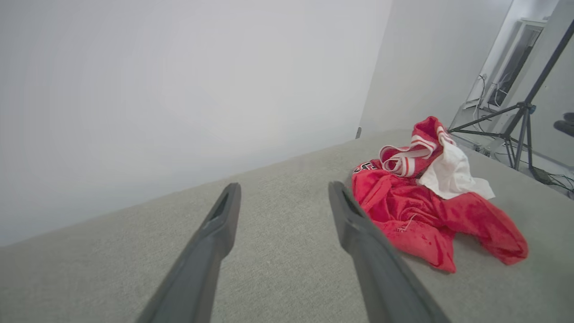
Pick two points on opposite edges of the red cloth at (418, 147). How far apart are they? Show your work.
Physical size ~ 10.3 cm
Endpoints: (386, 170), (444, 130)
Apparent size = sqrt((444 - 386)**2 + (170 - 130)**2) = 70 px
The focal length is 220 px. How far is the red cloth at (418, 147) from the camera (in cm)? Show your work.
Distance = focal length * physical size / apparent size = 220 * 10.3 / 70 = 32.4 cm
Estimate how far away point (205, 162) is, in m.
0.521
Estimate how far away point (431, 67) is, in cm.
96.8
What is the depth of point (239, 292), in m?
0.233
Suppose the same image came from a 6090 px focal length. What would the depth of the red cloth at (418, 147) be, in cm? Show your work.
Distance = focal length * physical size / apparent size = 6090 * 10.3 / 70 = 896.1 cm
